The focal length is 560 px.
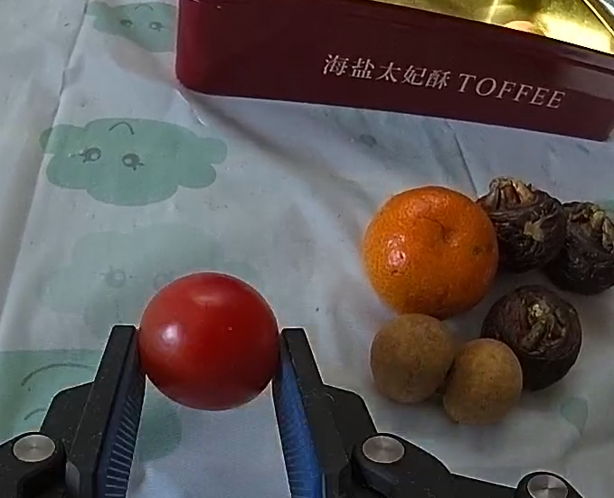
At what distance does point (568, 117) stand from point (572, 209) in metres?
0.08

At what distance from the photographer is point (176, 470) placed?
0.434 feet

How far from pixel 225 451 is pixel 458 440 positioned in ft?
0.22

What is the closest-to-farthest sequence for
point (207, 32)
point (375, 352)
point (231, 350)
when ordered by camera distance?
point (231, 350), point (375, 352), point (207, 32)

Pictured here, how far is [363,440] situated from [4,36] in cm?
23.5

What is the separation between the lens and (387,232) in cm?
16.2

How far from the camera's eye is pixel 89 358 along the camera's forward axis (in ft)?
0.47

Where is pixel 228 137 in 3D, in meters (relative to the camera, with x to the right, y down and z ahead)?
(-0.029, -0.042, 0.206)

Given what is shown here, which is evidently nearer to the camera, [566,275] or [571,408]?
[571,408]

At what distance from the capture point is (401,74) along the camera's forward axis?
0.22 meters

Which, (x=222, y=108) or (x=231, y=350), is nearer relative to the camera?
(x=231, y=350)

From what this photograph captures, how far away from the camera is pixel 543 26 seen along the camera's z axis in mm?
328

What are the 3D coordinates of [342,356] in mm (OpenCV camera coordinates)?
(11, 32, 164)

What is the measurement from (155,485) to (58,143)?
127mm

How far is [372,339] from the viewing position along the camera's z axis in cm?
17.0

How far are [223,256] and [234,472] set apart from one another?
2.71 inches

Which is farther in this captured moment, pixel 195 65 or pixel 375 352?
pixel 195 65

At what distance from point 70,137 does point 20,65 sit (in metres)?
0.06

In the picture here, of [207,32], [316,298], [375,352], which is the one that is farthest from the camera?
[207,32]

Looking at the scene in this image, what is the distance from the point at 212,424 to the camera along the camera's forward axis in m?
0.14

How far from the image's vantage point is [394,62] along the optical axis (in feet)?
0.71

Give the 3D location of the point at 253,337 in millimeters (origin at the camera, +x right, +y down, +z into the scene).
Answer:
(-10, 17, 108)

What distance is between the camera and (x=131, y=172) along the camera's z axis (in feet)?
0.61
